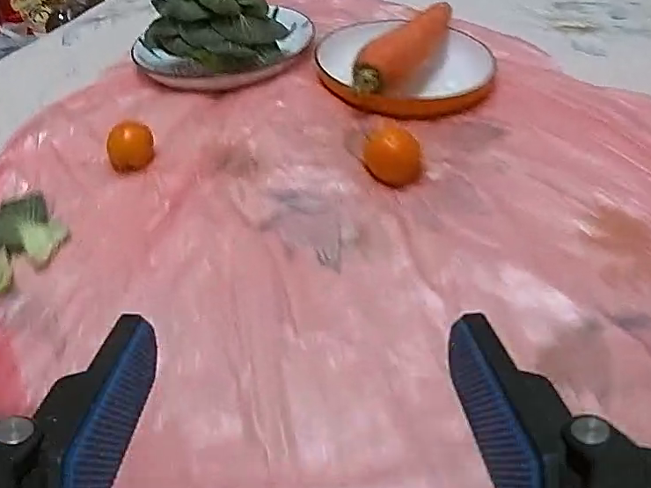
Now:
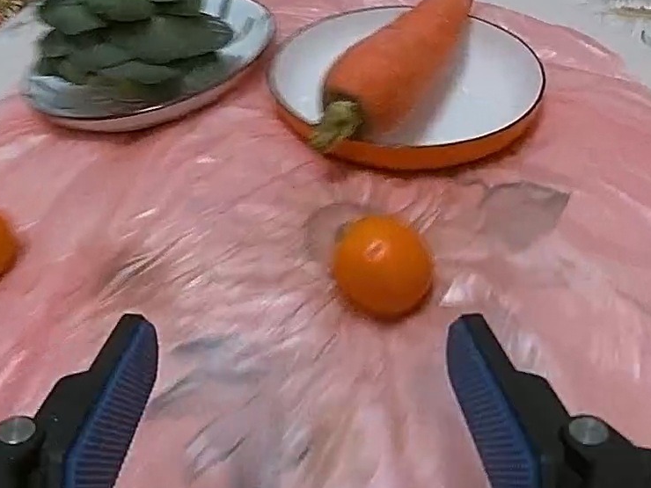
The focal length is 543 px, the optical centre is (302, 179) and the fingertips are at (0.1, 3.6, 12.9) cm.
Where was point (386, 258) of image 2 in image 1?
[396, 146]
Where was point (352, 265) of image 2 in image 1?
[376, 149]
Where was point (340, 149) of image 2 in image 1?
[364, 101]
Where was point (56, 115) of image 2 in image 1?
[165, 75]
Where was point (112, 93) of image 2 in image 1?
[205, 65]
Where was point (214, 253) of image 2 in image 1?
[290, 151]
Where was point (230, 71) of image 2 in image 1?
[286, 56]
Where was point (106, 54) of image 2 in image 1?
[208, 35]
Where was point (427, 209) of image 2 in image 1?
[418, 134]
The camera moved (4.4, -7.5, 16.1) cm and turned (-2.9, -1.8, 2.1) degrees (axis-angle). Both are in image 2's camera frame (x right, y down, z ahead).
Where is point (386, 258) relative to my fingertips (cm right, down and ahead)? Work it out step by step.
Match in image 1: (396, 146)
Lens distortion: small
Corrected for the turn = (396, 146) rotated by (2.9, 1.8, -2.1) degrees = (412, 114)
Shift in y = 114 - 258 = -144 px
Pixels from centre = 114 - 179 = -65 px
Depth = (focal length * move down - pixels from centre * move ahead) / shift = (543 * (-7.5) - (-65) * 16.1) / (-144) = (-4072.5 - (-1046.5)) / (-144) = -3026 / (-144) = 21.0 cm
Right of the camera = (x - centre x) * depth / focal length = (386 - 302) * 21.0 / 543 = 3.2 cm
Down from the camera = (y - centre y) * depth / focal length = (258 - 179) * 21.0 / 543 = 3.1 cm
From the fingertips = (right, down, depth) - fingertips = (3.2, 3.1, 21.0) - (0.1, 3.6, 12.9) = (3.1, -0.5, 8.1) cm
Between the fingers? no
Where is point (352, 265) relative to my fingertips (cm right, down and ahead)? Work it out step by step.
Match in image 1: (376, 149)
Lens distortion: small
Corrected for the turn = (376, 149) rotated by (2.9, 1.8, -2.1) degrees = (392, 118)
Shift in y = 118 - 265 = -147 px
Pixels from centre = 118 - 179 = -61 px
Depth = (focal length * move down - pixels from centre * move ahead) / shift = (543 * (-7.5) - (-61) * 16.1) / (-147) = (-4072.5 - (-982.1)) / (-147) = -3090.4 / (-147) = 21.0 cm
Right of the camera = (x - centre x) * depth / focal length = (352 - 302) * 21.0 / 543 = 1.9 cm
Down from the camera = (y - centre y) * depth / focal length = (265 - 179) * 21.0 / 543 = 3.3 cm
From the fingertips = (right, down, depth) - fingertips = (1.9, 3.3, 21.0) - (0.1, 3.6, 12.9) = (1.8, -0.3, 8.1) cm
Between the fingers? no
